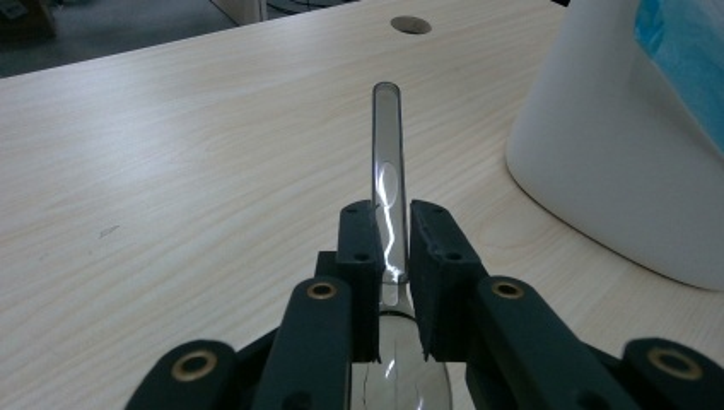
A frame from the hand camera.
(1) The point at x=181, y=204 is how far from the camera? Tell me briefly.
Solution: Approximately 0.233 metres.
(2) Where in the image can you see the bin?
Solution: x=615, y=171
